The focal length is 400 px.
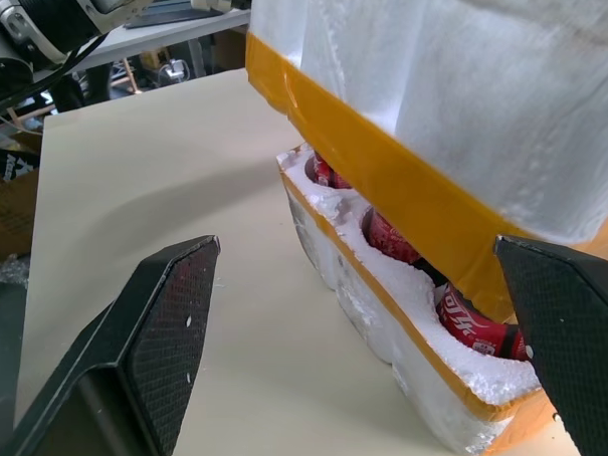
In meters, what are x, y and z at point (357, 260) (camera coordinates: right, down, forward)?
(0.033, 0.020, 0.247)

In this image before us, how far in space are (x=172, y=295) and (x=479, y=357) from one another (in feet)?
0.526

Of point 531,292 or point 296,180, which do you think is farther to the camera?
point 296,180

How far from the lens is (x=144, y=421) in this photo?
0.203 feet

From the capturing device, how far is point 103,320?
0.205 ft

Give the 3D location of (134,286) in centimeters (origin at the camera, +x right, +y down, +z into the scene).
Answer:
(-3.0, 1.0, 6.9)

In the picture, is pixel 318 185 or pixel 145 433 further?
pixel 318 185

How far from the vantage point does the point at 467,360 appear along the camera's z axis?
0.183 metres

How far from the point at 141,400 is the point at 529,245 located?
0.275ft

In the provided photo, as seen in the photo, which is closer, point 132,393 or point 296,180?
point 132,393

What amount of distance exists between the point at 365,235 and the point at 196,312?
20.0 cm

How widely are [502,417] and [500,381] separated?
2.0 centimetres

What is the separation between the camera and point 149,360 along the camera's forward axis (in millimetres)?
63

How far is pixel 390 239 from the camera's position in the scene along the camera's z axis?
0.256m

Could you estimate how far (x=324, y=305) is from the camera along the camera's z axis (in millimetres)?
335

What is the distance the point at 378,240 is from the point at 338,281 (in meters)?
0.061

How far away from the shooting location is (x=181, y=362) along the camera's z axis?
74 mm

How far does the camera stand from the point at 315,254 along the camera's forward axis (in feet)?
1.122

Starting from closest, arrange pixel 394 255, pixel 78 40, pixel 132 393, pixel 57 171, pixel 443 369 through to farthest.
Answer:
1. pixel 132 393
2. pixel 443 369
3. pixel 394 255
4. pixel 78 40
5. pixel 57 171

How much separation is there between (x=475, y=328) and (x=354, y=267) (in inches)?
3.34

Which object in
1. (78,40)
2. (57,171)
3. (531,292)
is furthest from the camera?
(57,171)

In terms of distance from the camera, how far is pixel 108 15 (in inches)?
12.27

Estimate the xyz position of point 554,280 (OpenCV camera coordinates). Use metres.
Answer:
(0.049, 0.010, 0.078)
